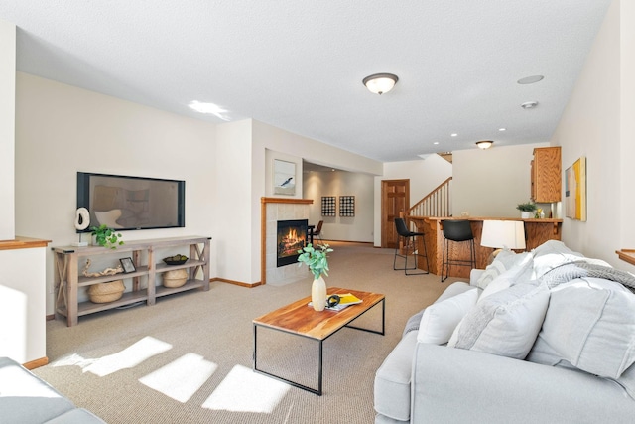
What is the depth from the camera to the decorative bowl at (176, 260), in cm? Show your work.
Edge pixels: (162, 261), (188, 258)
Physical size across the line of sight ≈ 33.8 cm
Size in pixels = √((188 − 162)² + (261 − 258)²) = 26 px
Focal length ≈ 330 px
Depth = focal length × physical size ÷ size in pixels = 330 × 33.8 ÷ 26 = 429.0 cm
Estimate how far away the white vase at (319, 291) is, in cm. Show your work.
Edge pixels: (321, 275), (320, 311)
Physical size across the line of sight ≈ 26.9 cm
Size in pixels = √((321 − 320)² + (311 − 275)²) = 36 px
Depth = focal length × physical size ÷ size in pixels = 330 × 26.9 ÷ 36 = 246.6 cm
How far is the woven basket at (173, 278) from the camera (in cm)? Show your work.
Edge pixels: (161, 278), (188, 278)
Physical size across the line of sight ≈ 34.2 cm
Size in pixels = 188 − 161 = 27 px
Depth = focal length × physical size ÷ size in pixels = 330 × 34.2 ÷ 27 = 418.0 cm
